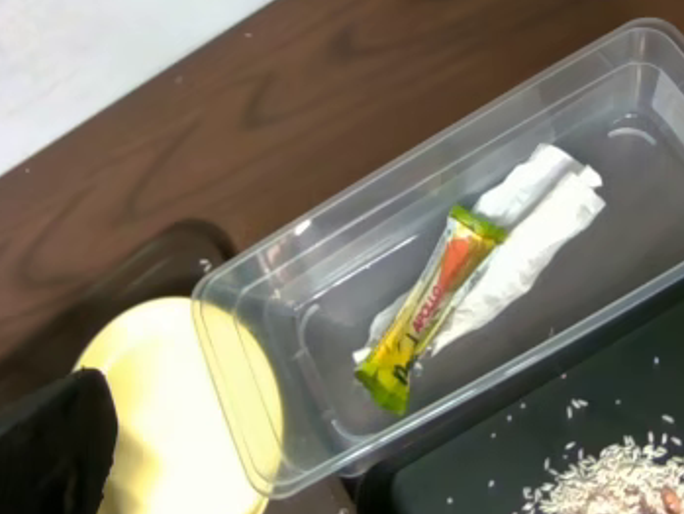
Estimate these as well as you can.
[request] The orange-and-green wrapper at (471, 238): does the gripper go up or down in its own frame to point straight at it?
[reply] down
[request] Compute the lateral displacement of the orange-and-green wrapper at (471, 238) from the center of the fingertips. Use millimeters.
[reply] right by 32
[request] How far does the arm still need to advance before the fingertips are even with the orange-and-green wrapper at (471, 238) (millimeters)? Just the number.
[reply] 302
